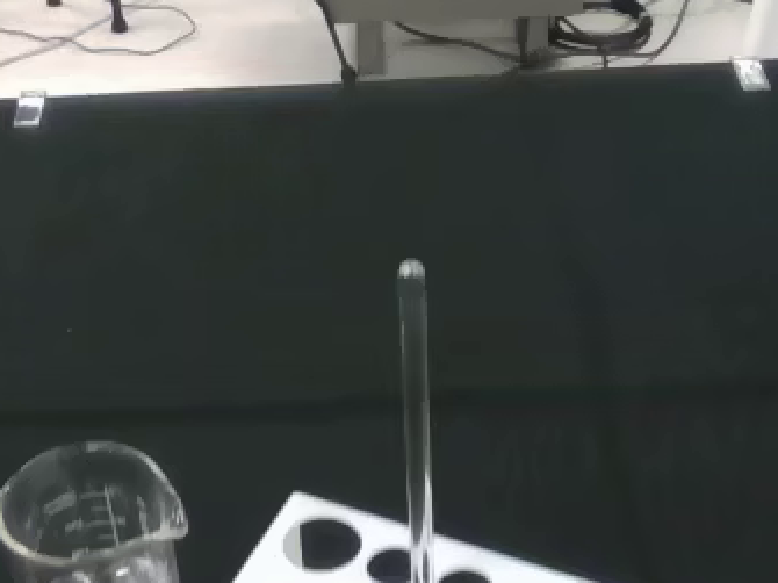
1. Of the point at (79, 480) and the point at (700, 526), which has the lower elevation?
the point at (700, 526)
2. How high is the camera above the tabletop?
roughly 0.494 m
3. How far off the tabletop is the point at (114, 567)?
roughly 0.082 m
